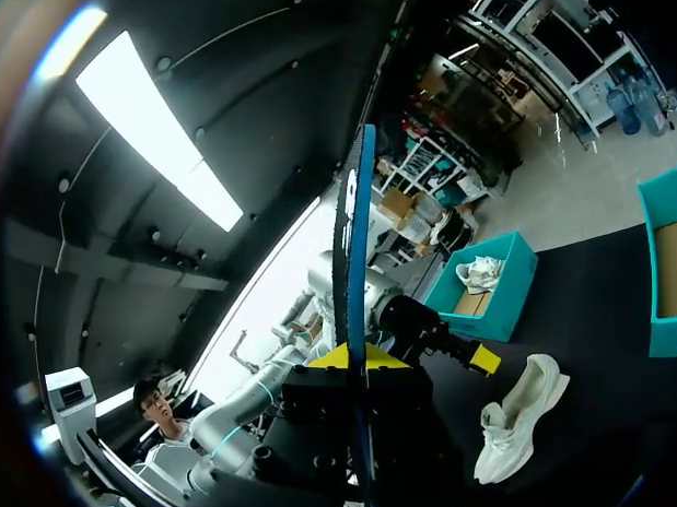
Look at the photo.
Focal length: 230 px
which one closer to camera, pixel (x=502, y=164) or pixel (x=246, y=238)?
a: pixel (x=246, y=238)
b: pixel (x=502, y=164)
b
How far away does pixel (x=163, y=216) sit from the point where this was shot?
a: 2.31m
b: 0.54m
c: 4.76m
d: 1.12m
a
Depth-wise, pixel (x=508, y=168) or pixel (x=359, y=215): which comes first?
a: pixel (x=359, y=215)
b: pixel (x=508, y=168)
a
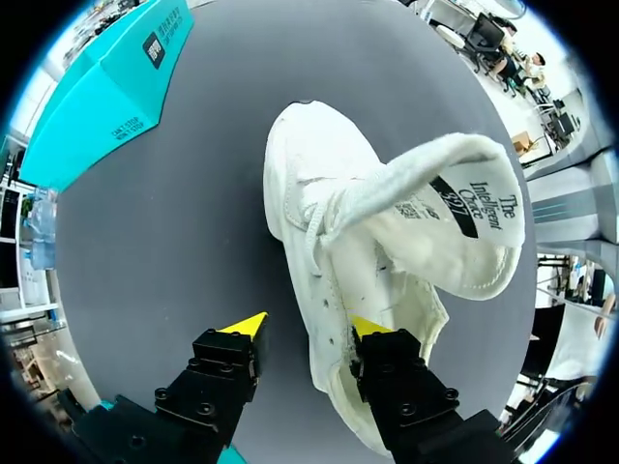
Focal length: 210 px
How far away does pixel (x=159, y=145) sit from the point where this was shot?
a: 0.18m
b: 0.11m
a
